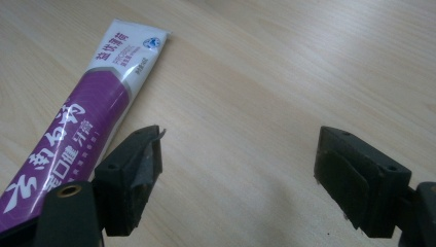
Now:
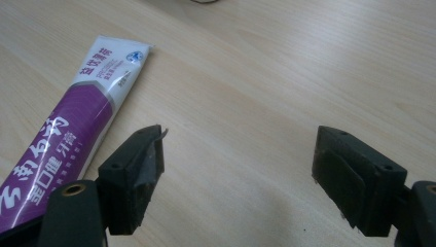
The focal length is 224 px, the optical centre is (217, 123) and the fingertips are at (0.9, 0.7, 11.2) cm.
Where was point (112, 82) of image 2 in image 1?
[129, 69]
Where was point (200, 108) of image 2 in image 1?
[218, 100]
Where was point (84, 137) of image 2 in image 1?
[100, 126]
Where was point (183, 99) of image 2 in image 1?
[201, 90]
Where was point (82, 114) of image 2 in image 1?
[99, 102]
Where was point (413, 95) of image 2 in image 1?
out of view
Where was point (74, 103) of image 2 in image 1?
[90, 90]
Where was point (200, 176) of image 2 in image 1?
[218, 172]
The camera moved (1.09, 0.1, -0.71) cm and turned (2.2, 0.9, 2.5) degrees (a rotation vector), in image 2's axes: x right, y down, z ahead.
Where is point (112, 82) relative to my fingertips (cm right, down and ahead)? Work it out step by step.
Match in image 1: (129, 69)
Lens distortion: small
With the camera's turn undone = (129, 69) rotated by (-2.2, -0.9, -2.5) degrees = (124, 82)
Parallax in x = 124 - 112 = 12 px
Pixels from centre = 124 - 217 = -93 px
Depth = (focal length * move right - pixels from centre * move ahead) / parallax = (224 * 1.09 - (-93) * (-0.71)) / 12 = (244.16 - 66.03) / 12 = 178.13 / 12 = 14.8 cm
Right of the camera = (x - centre x) * depth / focal length = (112 - 217) * 14.8 / 224 = -6.9 cm
Down from the camera = (y - centre y) * depth / focal length = (82 - 123) * 14.8 / 224 = -2.7 cm
From the fingertips = (right, down, depth) - fingertips = (-6.9, -2.7, 14.8) - (0.9, 0.7, 11.2) = (-7.8, -3.4, 3.6) cm
If I closed now, would that point be between the fingertips? no
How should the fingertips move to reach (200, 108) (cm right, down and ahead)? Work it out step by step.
Match in image 1: (218, 100)
Lens distortion: small
With the camera's turn undone = (218, 100) rotated by (-2.2, -0.9, -2.5) degrees = (214, 109)
Parallax in x = 214 - 200 = 14 px
Pixels from centre = 214 - 217 = -3 px
Depth = (focal length * move right - pixels from centre * move ahead) / parallax = (224 * 1.09 - (-3) * (-0.71)) / 14 = (244.16 - 2.13) / 14 = 242.03 / 14 = 17.3 cm
Right of the camera = (x - centre x) * depth / focal length = (200 - 217) * 17.3 / 224 = -1.3 cm
Down from the camera = (y - centre y) * depth / focal length = (108 - 123) * 17.3 / 224 = -1.2 cm
From the fingertips = (right, down, depth) - fingertips = (-1.3, -1.2, 17.3) - (0.9, 0.7, 11.2) = (-2.2, -1.9, 6.1) cm
If I closed now, would that point be between the fingertips? no
